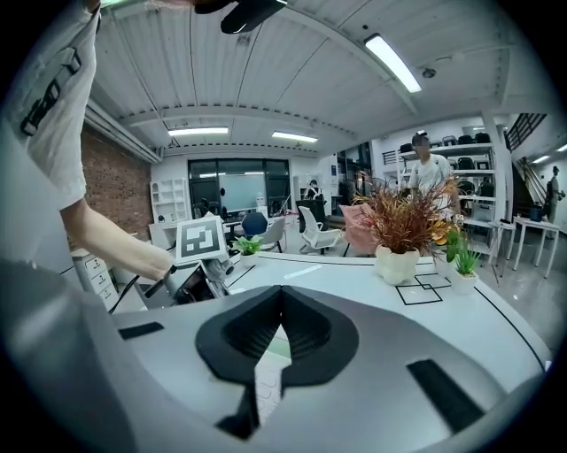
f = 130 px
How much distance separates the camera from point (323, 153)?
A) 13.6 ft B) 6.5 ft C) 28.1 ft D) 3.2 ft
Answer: A
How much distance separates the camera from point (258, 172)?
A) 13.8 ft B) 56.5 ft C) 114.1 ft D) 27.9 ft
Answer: A
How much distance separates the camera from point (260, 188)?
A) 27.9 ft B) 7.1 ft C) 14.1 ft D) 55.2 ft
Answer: C
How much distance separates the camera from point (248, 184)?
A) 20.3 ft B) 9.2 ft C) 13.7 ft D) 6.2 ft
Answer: C
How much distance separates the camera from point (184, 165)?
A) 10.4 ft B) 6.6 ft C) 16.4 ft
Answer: A
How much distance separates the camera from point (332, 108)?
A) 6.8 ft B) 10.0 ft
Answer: A
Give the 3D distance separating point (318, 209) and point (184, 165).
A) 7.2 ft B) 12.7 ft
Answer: B
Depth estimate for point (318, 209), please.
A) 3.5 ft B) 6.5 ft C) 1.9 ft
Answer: B
